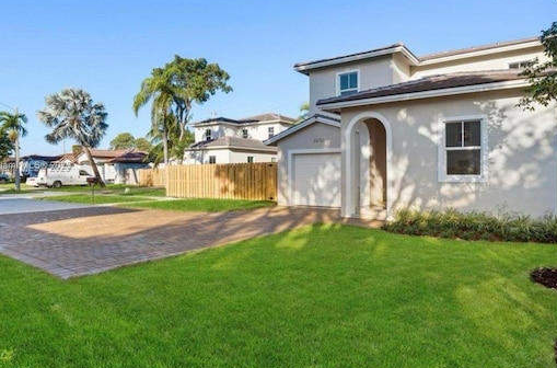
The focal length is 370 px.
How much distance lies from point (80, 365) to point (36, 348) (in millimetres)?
613

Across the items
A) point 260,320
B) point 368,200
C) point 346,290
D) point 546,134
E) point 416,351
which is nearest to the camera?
point 416,351

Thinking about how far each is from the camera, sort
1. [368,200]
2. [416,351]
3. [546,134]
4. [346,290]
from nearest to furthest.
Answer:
[416,351]
[346,290]
[546,134]
[368,200]

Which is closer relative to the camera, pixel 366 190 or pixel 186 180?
pixel 366 190

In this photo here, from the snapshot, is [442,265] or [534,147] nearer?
[442,265]

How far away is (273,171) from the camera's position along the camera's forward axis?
66.7ft

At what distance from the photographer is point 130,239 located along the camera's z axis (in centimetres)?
905

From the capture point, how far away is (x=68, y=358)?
10.9 feet

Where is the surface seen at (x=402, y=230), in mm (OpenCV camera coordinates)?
(3199, 1187, 9744)

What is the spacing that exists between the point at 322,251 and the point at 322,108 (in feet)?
22.0

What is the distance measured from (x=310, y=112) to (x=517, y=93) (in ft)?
36.4

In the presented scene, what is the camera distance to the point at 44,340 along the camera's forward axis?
3.66 m

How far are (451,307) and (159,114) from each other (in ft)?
89.7

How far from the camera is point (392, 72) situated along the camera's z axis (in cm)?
1639

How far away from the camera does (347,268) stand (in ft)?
19.9

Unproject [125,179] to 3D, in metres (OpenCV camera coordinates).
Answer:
(-19.64, -0.70, 48.14)

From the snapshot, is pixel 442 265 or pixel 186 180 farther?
pixel 186 180

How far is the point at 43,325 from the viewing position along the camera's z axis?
13.0 ft

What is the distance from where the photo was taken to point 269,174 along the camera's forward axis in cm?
2034

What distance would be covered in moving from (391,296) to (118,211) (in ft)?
43.9

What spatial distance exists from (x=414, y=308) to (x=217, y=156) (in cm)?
3041

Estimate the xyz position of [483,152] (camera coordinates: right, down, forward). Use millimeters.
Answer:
(5575, -863, 10148)

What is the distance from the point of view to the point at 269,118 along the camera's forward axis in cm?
3989
